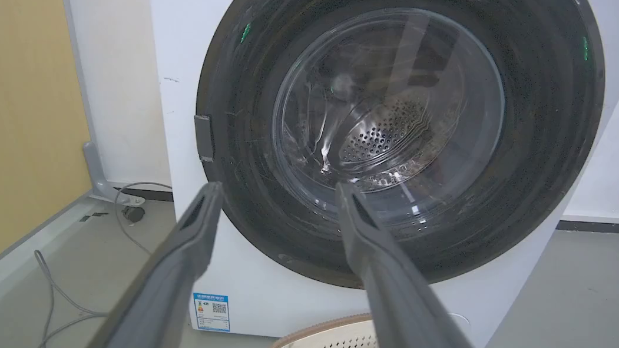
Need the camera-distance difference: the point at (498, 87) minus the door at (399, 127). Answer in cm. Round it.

-6

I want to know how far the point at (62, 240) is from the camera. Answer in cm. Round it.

83

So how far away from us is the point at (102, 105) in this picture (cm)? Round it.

90

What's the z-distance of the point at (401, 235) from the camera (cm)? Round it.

46

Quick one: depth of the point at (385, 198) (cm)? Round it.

49

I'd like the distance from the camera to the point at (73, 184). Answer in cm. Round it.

87

